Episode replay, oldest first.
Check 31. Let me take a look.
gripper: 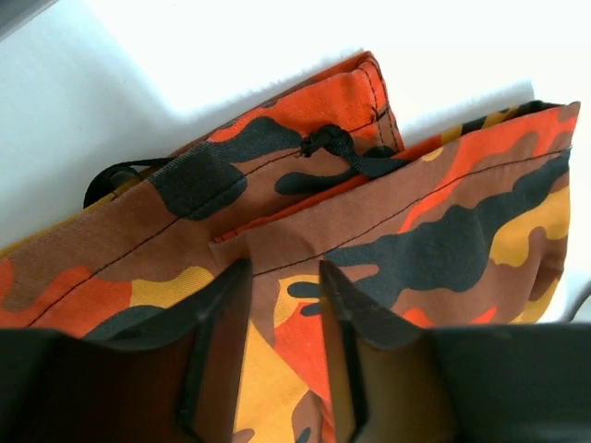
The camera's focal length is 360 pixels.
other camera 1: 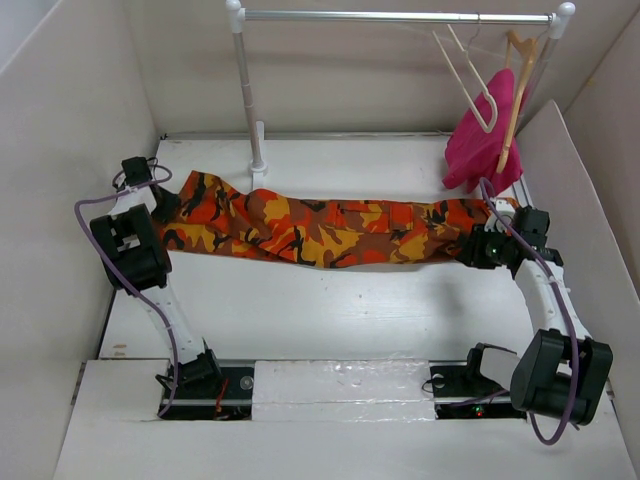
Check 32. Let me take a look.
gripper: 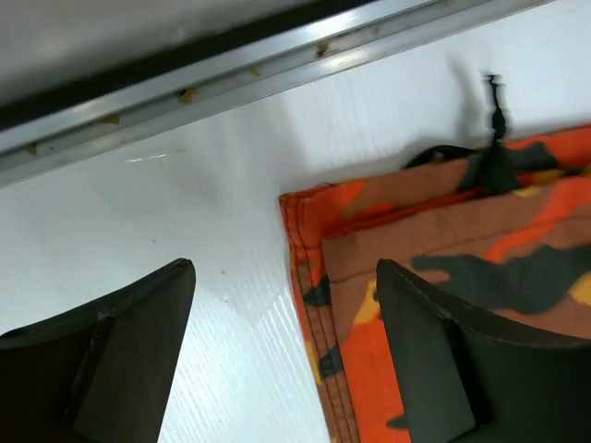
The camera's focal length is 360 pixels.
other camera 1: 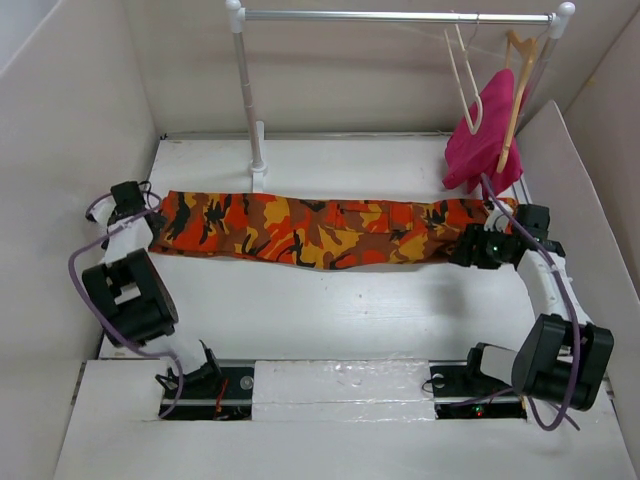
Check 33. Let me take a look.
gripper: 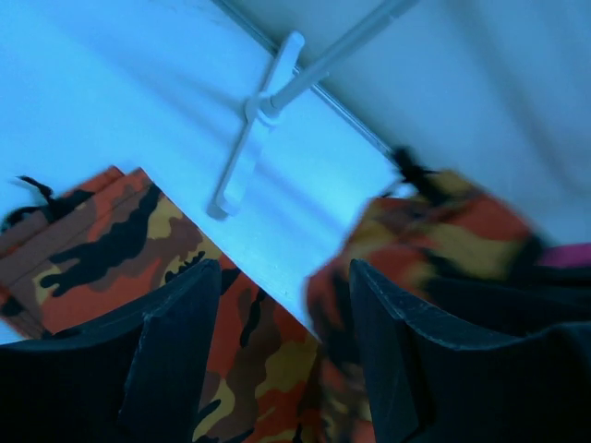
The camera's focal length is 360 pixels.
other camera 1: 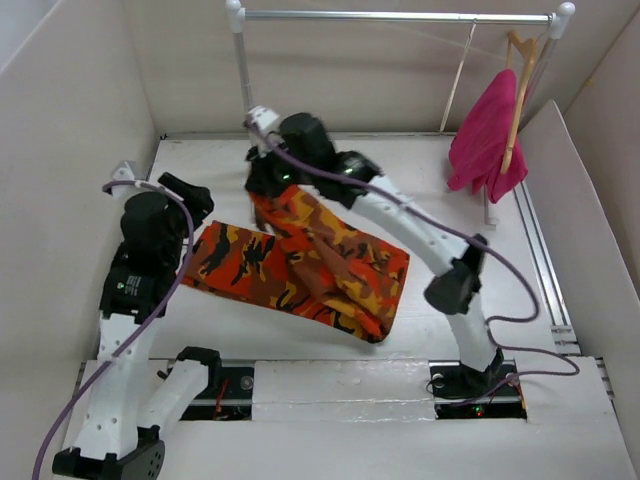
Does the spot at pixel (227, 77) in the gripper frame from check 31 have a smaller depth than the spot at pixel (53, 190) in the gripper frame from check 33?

yes

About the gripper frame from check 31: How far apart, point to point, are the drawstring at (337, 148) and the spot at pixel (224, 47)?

5.3 cm

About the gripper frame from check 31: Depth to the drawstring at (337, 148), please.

13.6 cm

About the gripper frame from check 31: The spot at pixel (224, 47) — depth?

12.3 cm

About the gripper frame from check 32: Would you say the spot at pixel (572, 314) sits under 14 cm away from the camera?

no

